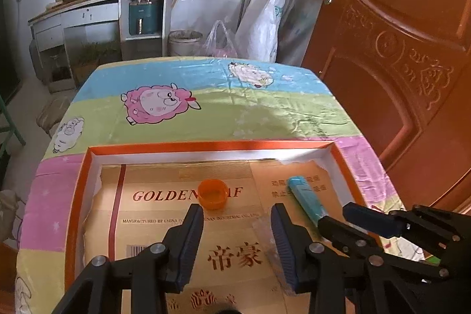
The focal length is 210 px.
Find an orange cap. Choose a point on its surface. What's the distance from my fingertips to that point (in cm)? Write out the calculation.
Where the fingertips would meet: pixel (238, 209), depth ≈ 13.1 cm
Orange cap: pixel (211, 190), depth ≈ 20.2 cm
Forward = object depth − fingertip depth = 20.2 − 13.1 = 7.1 cm
Right of the fingertips ≈ -2.7 cm
Down from the fingertips ≈ -0.1 cm
Straight-line distance = √(forward² + right² + down²) = √(7.1² + (-2.7)² + (-0.1)²) = 7.6 cm
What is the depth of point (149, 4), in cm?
104.5
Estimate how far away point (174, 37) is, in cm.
141.2
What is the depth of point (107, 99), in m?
0.284
